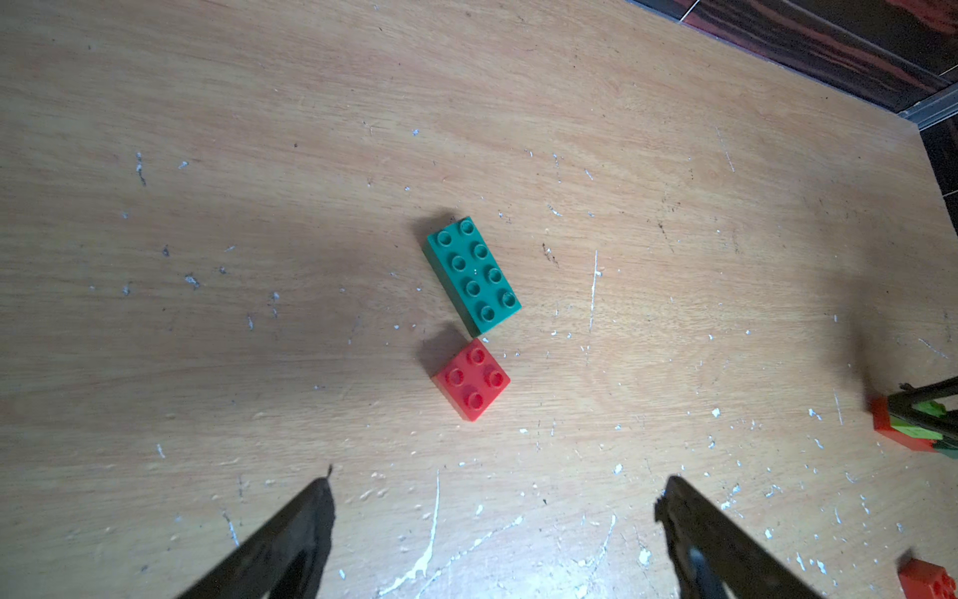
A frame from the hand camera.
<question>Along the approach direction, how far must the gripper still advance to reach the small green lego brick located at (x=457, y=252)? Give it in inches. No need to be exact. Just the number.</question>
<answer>5</answer>
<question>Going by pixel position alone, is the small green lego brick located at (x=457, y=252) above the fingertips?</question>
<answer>yes</answer>
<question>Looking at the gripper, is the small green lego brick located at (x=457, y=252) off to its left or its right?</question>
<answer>left</answer>
